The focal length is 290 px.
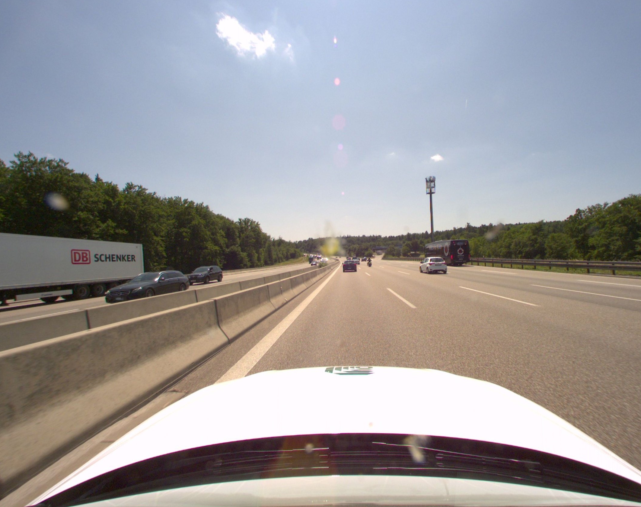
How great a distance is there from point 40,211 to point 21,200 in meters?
4.84

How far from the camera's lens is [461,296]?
11.3 metres

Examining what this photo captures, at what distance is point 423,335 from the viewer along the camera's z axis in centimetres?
585

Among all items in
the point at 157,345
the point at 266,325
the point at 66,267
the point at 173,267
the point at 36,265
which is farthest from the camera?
the point at 173,267

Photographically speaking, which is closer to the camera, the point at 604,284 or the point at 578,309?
the point at 578,309

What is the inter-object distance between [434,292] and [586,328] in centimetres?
729

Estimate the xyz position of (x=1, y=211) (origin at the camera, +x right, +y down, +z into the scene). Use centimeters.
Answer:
(-5424, -707, 5531)

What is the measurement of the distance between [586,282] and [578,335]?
45.8ft

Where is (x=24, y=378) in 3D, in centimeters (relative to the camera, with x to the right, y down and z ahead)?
(-219, 92, 238)

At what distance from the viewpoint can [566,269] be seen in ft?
73.6

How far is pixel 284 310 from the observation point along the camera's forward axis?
9744 millimetres

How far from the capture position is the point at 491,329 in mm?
6058

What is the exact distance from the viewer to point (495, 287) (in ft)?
46.2

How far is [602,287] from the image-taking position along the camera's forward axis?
12544mm

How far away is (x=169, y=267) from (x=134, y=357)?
86.2m

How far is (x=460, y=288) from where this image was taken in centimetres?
1432

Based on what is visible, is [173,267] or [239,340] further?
[173,267]

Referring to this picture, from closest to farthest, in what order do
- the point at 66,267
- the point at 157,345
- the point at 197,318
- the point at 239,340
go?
the point at 157,345 → the point at 197,318 → the point at 239,340 → the point at 66,267

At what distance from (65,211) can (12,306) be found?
4790 centimetres

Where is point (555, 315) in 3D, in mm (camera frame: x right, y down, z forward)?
(6181, 1615, 7157)

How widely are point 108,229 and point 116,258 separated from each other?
45.3m

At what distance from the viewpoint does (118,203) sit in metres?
64.5

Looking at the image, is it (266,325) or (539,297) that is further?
(539,297)
